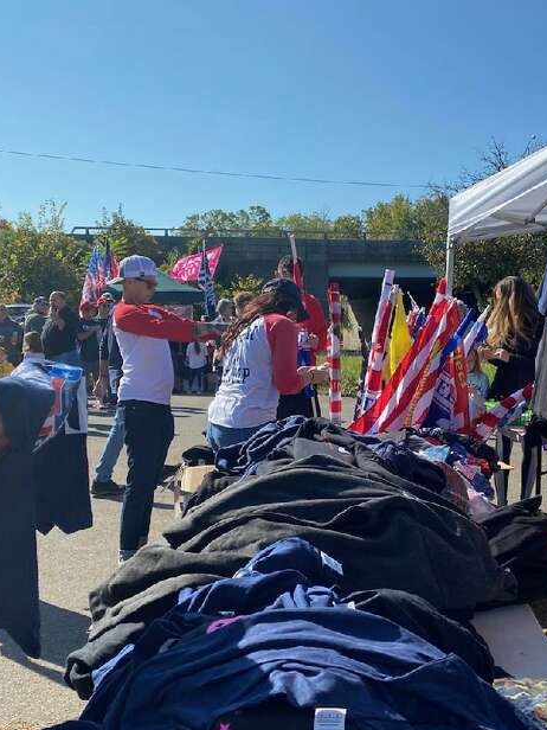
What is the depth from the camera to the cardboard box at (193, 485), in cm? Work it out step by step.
Edges: (212, 465), (176, 515)
Real size across the view: about 33.1 cm
Size in the image = sqrt((212 - 176)^2 + (515 - 465)^2) = 62 px
Focal length: about 750 px
Distance = focal length * real size / size in the image = 750 * 33.1 / 62 = 400.4 cm
